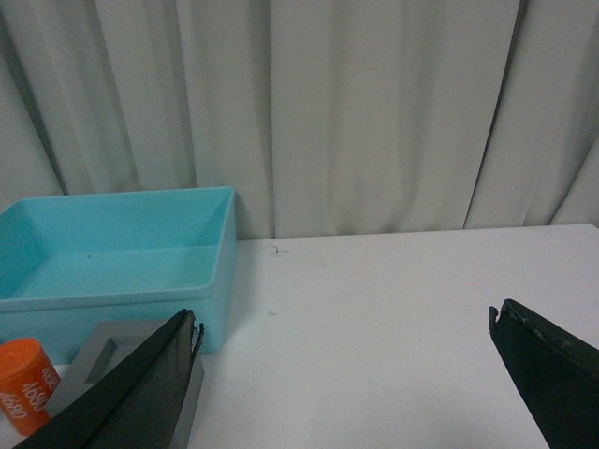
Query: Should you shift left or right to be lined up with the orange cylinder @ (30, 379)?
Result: Left
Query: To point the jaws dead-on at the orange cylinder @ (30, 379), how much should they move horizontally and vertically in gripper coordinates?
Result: Left 23.6 centimetres; down 19.6 centimetres
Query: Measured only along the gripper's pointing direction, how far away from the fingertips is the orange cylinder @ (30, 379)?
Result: ~13.0 centimetres
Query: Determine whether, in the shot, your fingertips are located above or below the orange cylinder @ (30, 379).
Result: Above
